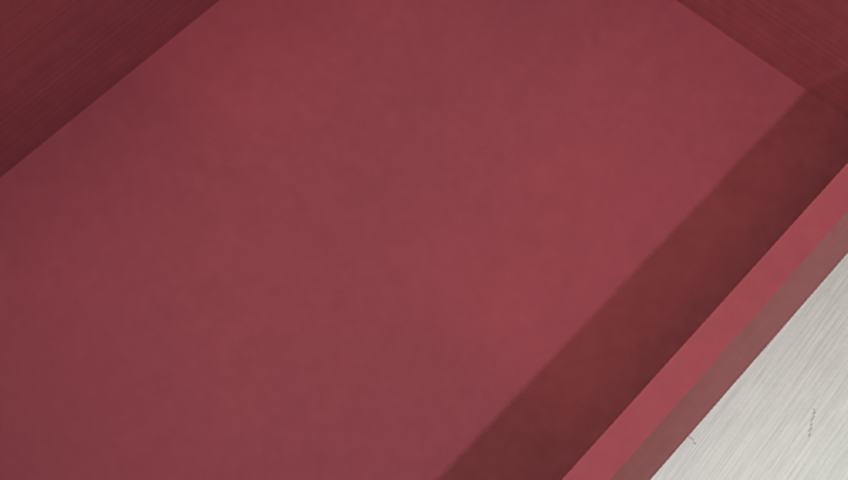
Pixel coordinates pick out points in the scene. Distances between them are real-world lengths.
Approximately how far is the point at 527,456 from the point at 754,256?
3.09 inches

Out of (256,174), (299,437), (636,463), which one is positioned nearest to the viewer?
(636,463)

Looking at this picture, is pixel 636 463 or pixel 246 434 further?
pixel 246 434

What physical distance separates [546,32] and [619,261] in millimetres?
71

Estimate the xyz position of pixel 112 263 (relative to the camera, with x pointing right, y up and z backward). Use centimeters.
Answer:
(-7.7, -0.6, -33.8)

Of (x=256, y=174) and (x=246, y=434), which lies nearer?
(x=246, y=434)

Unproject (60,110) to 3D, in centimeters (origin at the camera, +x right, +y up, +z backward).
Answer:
(-9.3, 3.3, -35.0)

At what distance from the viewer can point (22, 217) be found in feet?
1.127

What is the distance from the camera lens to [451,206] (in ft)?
1.136

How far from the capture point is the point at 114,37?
0.348m

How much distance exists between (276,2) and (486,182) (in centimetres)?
8.0

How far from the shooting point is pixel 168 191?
0.347m

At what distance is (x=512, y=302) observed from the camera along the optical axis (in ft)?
1.095

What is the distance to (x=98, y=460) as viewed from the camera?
0.314m

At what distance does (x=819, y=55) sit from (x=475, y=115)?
9.0 centimetres

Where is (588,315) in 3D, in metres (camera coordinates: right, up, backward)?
(0.040, -0.018, -0.332)

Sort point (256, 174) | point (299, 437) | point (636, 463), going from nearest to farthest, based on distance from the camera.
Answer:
point (636, 463) < point (299, 437) < point (256, 174)

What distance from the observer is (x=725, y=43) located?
37.0cm

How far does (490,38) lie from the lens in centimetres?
37.0

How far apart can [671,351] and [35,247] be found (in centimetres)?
15.9

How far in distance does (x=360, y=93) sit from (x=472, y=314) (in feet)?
0.230

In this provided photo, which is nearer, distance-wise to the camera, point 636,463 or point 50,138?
point 636,463

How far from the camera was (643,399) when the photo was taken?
0.254 metres
